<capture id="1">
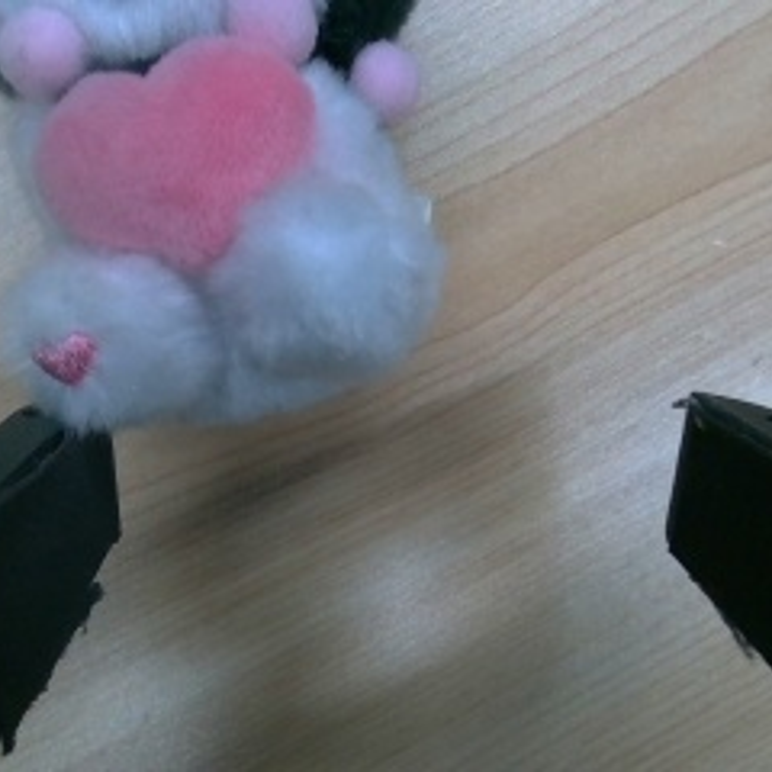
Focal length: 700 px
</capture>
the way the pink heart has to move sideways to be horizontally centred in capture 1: right.
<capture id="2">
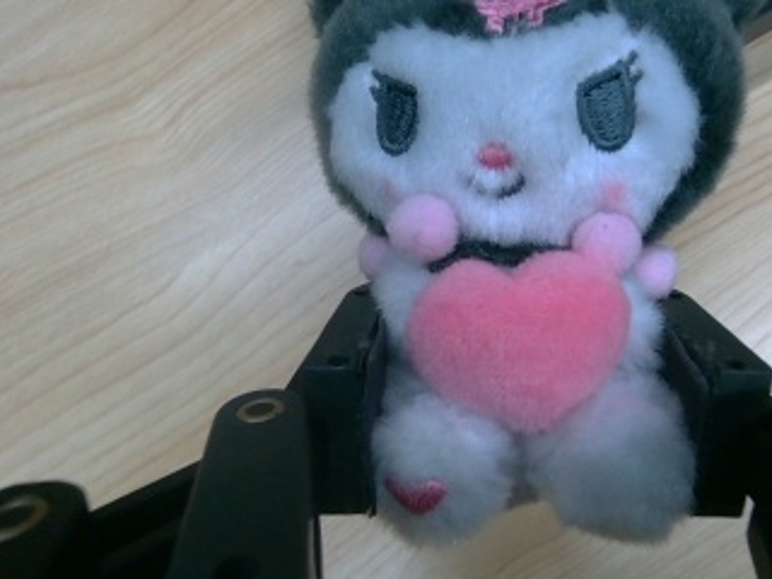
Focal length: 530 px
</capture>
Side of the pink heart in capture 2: right.
